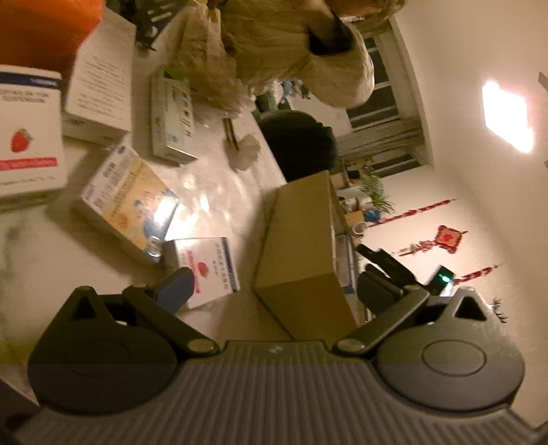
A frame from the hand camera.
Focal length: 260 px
(1) What is the depth separation between pixel column 151, row 145 and pixel column 460, row 184, the farther of the two? Roughly is fine.
Solution: ~2849 mm
(2) Does pixel column 237, row 357 sit beyond the 100 mm mark from the camera?
Solution: nope
(3) Determine whether pixel column 429, row 367 or pixel column 244, row 318 is closer to the camera.
Solution: pixel column 429, row 367
